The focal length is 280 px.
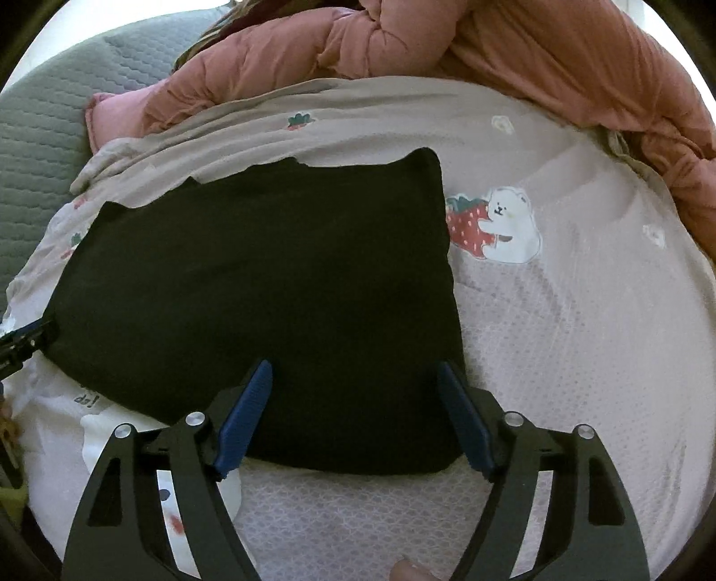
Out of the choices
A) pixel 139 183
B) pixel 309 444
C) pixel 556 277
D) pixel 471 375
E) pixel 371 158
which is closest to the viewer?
pixel 309 444

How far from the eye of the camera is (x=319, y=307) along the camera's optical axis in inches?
5.22

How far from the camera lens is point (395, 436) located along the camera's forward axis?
9.8cm

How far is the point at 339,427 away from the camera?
101 mm

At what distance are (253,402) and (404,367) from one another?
6.4 cm

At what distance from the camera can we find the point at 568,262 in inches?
6.12

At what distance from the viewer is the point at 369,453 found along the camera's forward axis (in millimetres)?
96

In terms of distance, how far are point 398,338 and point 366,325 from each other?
0.053 ft

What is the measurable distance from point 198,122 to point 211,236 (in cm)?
41.4

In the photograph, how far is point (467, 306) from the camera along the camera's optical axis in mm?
150

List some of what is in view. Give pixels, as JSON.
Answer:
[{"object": "grey quilted cushion", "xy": [40, 133]}]

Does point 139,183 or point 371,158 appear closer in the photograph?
point 371,158

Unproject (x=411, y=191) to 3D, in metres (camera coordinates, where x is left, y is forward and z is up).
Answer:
(-0.039, 0.178, 0.071)

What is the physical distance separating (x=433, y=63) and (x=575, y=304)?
0.462 metres

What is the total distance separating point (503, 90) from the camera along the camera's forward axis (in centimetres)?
32.2

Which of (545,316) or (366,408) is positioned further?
(545,316)

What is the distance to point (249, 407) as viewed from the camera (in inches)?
3.34

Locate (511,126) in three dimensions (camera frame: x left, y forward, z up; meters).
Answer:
(-0.213, 0.278, 0.228)
